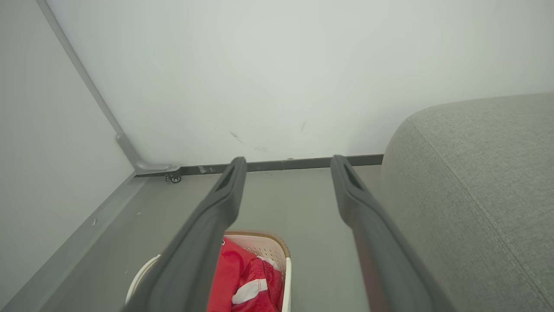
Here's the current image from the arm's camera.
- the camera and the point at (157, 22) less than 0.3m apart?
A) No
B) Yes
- A
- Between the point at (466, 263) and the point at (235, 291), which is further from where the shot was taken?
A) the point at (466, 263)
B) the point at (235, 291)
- B
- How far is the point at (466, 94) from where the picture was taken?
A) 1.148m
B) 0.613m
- B
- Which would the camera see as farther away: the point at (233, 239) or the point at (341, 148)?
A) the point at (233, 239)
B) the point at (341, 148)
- B
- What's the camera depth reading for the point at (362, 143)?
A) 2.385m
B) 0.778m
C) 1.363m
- B
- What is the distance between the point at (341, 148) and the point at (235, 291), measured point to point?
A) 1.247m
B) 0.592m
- B
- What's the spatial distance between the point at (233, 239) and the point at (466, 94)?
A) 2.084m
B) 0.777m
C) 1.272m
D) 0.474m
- B
